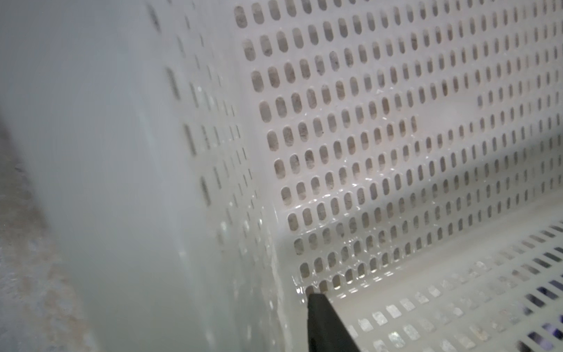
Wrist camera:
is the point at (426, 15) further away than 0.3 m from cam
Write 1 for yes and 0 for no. 0
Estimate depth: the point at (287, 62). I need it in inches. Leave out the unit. 5.3
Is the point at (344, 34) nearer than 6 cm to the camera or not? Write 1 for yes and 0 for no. 0
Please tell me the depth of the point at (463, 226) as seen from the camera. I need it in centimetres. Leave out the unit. 19.1
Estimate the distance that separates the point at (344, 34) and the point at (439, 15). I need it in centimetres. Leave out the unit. 7.2
